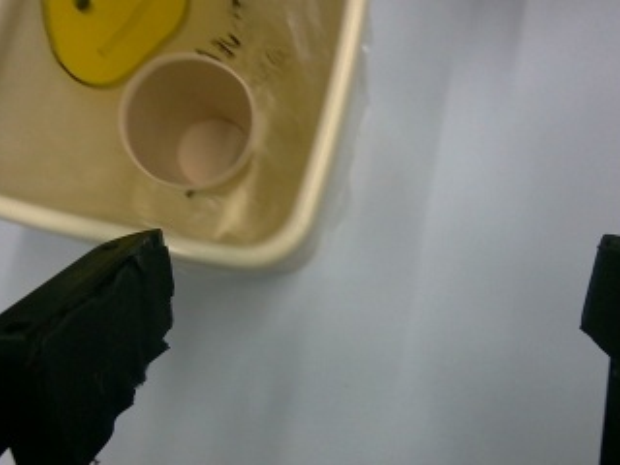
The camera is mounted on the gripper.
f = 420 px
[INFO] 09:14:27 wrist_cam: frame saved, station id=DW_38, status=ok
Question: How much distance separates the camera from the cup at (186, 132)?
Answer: 11.9 inches.

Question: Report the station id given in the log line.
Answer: DW_38

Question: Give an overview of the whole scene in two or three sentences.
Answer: A cream-coloured plastic bin with rounded corners sits at the upper left on a plain, pale grey-white surface. Inside it are a pale cup and a flat, bright yellow object, with some dark marks on the bin's bottom. Two dark, rough-edged gripper jaws show at the left and right edges of the view.

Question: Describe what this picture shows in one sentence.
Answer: A robot gripper's dark jaws are seen above a pale surface, next to a cream-coloured bin holding a cup and a yellow object.

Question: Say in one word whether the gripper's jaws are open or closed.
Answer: Open

